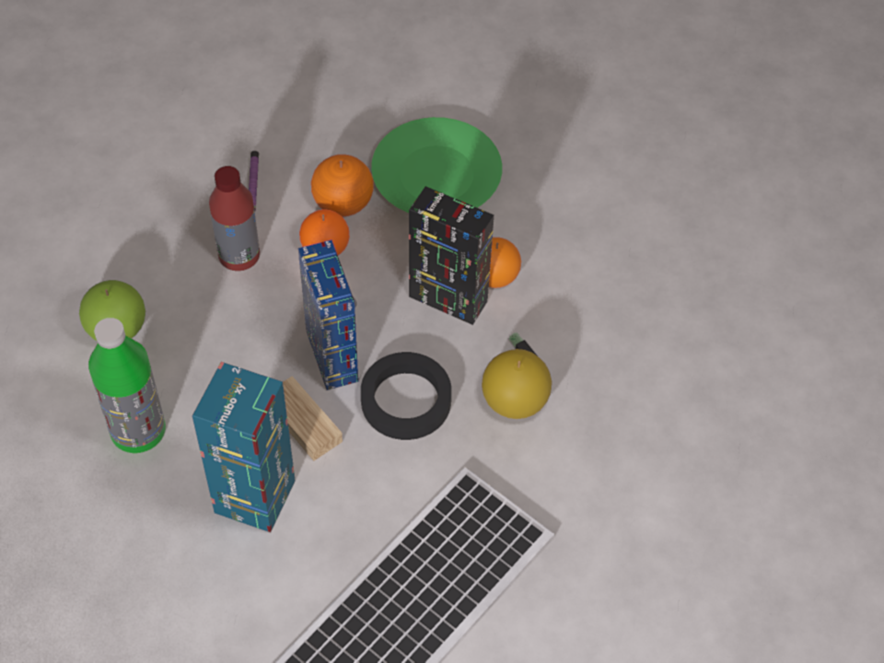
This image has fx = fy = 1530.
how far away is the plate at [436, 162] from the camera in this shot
2.00 m
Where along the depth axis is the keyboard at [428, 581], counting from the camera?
1.66 m
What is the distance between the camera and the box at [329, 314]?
1.68 m
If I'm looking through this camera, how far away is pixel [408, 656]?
1.61 m
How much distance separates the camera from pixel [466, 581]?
1.66 m
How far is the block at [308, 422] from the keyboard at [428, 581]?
0.24 m
